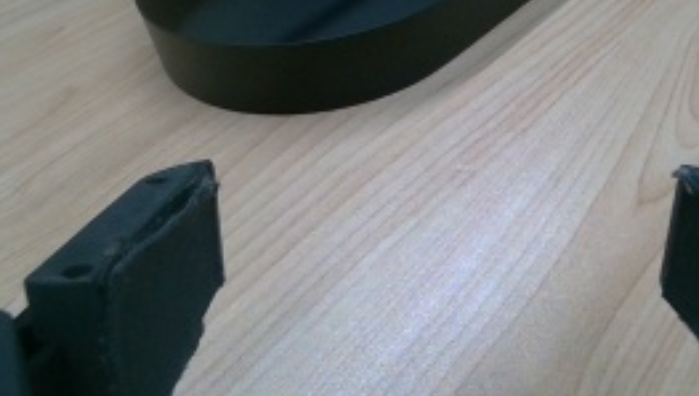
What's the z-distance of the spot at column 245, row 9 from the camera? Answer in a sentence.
Relative to the camera, the spot at column 245, row 9 sits at a depth of 282 millimetres.
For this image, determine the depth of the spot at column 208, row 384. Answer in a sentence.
The image puts the spot at column 208, row 384 at a depth of 148 millimetres.
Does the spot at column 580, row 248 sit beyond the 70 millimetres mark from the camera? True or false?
True.
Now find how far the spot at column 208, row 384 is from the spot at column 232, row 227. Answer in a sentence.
A string stretched from the spot at column 232, row 227 to the spot at column 208, row 384 would measure 52 millimetres.
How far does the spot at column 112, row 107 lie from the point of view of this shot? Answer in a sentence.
In camera coordinates, the spot at column 112, row 107 has a depth of 241 millimetres.
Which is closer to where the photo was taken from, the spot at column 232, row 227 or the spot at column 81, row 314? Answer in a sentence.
Depth-wise, of the spot at column 232, row 227 and the spot at column 81, row 314, the nearer is the spot at column 81, row 314.
